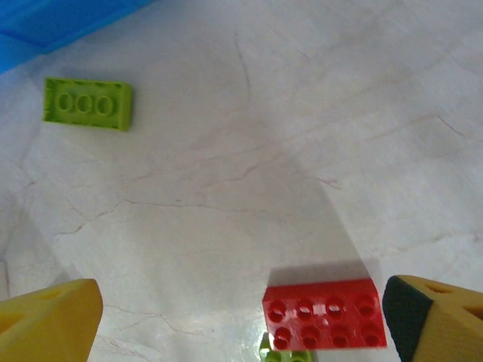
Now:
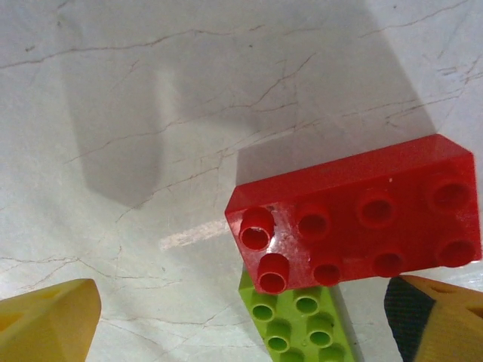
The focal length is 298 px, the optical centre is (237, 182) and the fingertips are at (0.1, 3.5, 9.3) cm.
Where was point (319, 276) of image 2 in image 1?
[306, 343]
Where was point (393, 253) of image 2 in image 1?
[343, 336]
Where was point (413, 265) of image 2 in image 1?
[352, 344]
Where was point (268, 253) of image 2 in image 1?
[281, 326]
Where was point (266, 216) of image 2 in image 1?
[282, 305]
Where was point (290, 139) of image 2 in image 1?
[299, 268]
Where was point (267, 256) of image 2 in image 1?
[280, 328]
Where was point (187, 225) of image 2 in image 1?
[234, 305]
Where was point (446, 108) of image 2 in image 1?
[374, 266]
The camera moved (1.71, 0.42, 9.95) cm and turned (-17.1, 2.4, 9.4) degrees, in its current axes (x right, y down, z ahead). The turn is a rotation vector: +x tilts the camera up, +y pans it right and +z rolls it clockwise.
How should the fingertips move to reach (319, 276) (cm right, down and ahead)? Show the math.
Match in image 1: (306, 343)
Lens distortion: too large to triangulate
Depth by eye ≈ 8.5 cm
Right of the camera = (x - centre x) * depth / focal length = (319 - 237) * 8.5 / 298 = 2.3 cm
Down from the camera = (y - centre y) * depth / focal length = (276 - 182) * 8.5 / 298 = 2.7 cm
Offset = (right, down, depth) - fingertips = (2.3, 2.7, 8.5) - (0.1, 3.5, 9.3) = (2.2, -0.8, -0.8) cm
Is that point where the fingertips would close? maybe
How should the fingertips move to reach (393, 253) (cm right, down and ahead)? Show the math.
Match in image 1: (343, 336)
Lens distortion: small
Corrected for the turn = (343, 336) rotated by (17.1, -2.4, -9.4) degrees = (335, 219)
Shift in x = 335 - 393 = -58 px
Pixels from centre = 335 - 237 = 98 px
Depth = (focal length * move right - pixels from centre * move ahead) / shift = (298 * 1.71 - 98 * 9.95) / (-58) = (509.58 - 975.1) / (-58) = -465.52 / (-58) = 8.0 cm
Right of the camera = (x - centre x) * depth / focal length = (393 - 237) * 8.0 / 298 = 4.2 cm
Down from the camera = (y - centre y) * depth / focal length = (253 - 182) * 8.0 / 298 = 1.9 cm
Offset = (right, down, depth) - fingertips = (4.2, 1.9, 8.0) - (0.1, 3.5, 9.3) = (4.1, -1.6, -1.3) cm
Is that point where the fingertips would close? no
